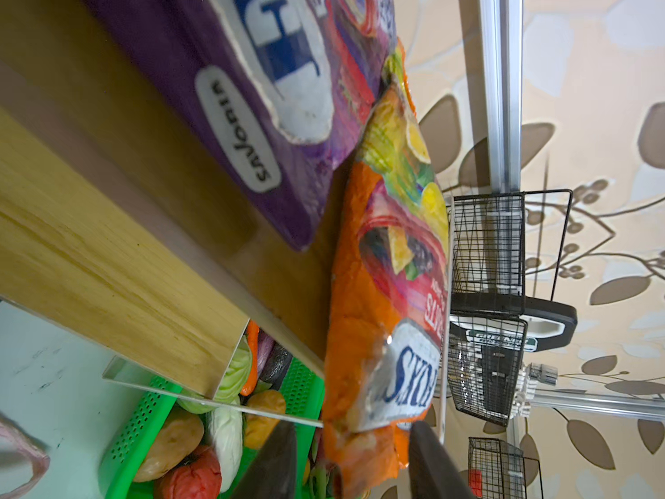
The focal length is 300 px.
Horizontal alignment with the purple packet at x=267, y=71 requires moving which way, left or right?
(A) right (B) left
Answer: B
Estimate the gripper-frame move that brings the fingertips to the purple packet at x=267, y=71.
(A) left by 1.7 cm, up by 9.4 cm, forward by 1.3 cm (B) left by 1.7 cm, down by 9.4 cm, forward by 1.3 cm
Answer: A
